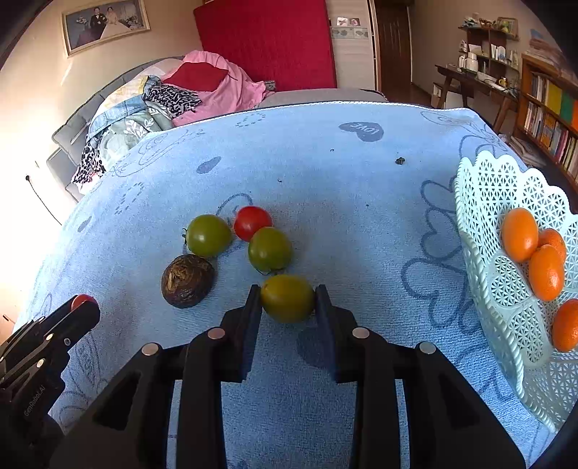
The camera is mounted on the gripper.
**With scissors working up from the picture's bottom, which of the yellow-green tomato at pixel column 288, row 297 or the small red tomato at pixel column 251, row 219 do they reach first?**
the yellow-green tomato

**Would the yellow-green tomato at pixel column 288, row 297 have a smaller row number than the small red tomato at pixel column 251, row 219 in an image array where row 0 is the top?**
no

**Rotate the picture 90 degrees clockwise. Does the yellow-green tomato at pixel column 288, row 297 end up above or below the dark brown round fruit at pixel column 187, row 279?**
below

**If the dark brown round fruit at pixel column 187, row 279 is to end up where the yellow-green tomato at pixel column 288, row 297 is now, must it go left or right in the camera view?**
right

